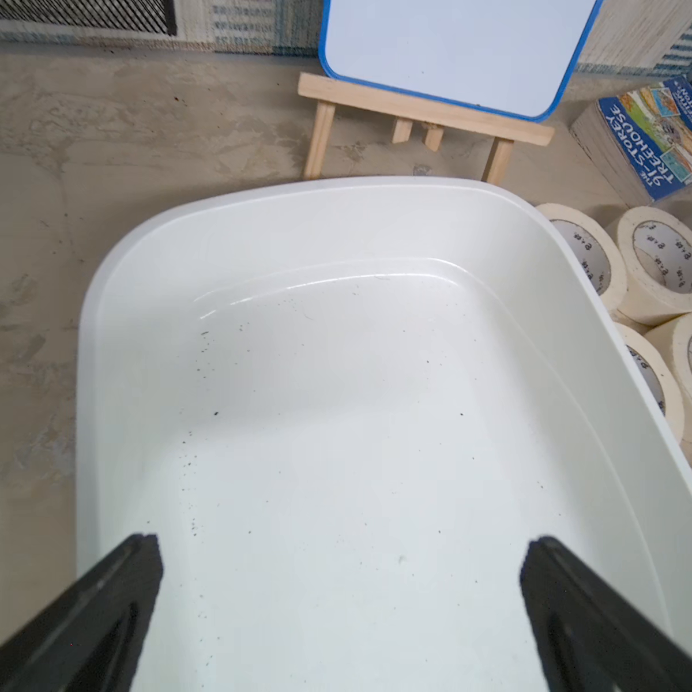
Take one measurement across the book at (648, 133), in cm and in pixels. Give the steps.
Physical size ≈ 13.8 cm
Edges: (628, 92), (677, 191)
Size in the image = √((677 - 628)² + (191 - 92)²) = 110 px
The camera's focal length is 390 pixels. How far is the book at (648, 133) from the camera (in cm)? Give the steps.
Distance from the camera = focal length · physical size / size in the image = 390 · 13.8 / 110 = 48.9 cm
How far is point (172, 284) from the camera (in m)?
0.26
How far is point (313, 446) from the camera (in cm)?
27.7
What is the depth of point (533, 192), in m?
0.43
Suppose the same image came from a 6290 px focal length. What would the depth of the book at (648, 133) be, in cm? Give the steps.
Distance from the camera = focal length · physical size / size in the image = 6290 · 13.8 / 110 = 789.1 cm
